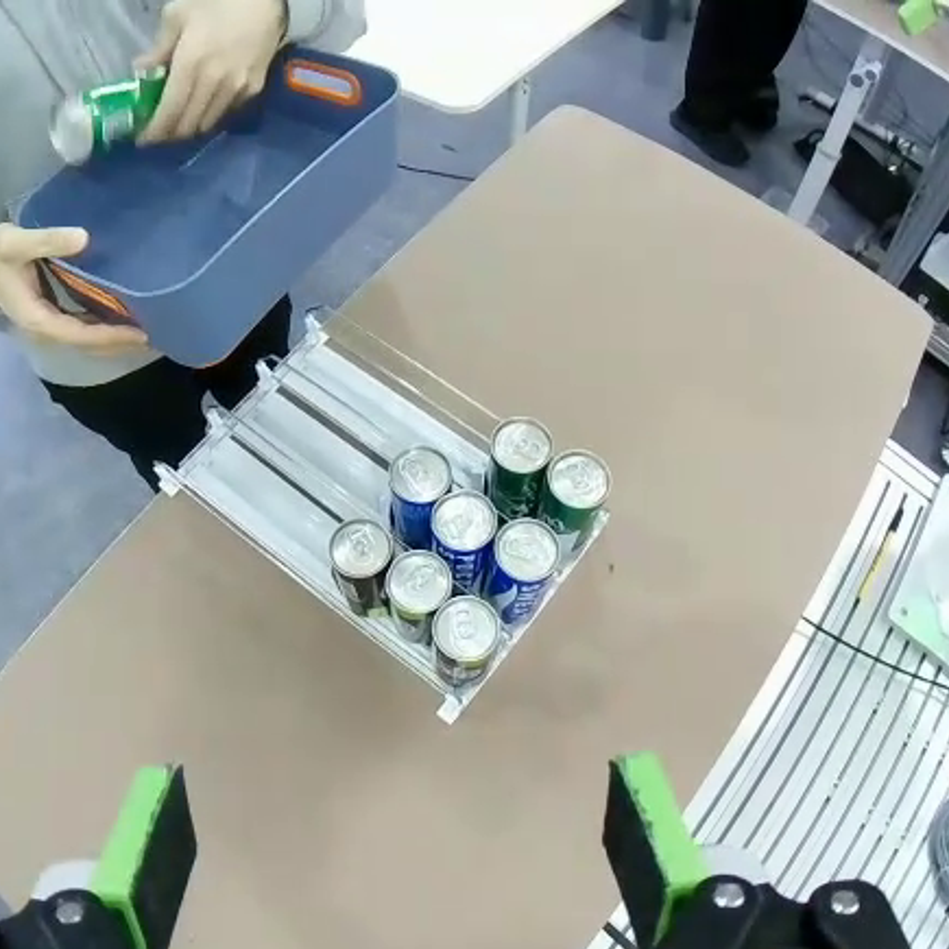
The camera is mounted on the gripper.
Query: Which of the green can at x=107, y=114 or the blue can at x=524, y=546 sits with a smaller gap to the image's lower border?
Result: the blue can
Query: Which direction, left or right as seen in the image, should the blue can at x=524, y=546 be nudged to get it farther from the green can at x=107, y=114?
Result: right
Query: If someone pokes the right side of the green can at x=107, y=114 from the camera's perspective, does it slide farther or closer with respect to the blue can at x=524, y=546?
Result: farther
Query: Sorting by position in the frame with the highest in the image listed first, which of the blue can at x=524, y=546 or the green can at x=107, y=114 comes first?
Result: the green can
Query: If the image were rotated by four quarter turns, would the smooth blue plastic bin at x=206, y=227 sit on the left or right?
Result: left
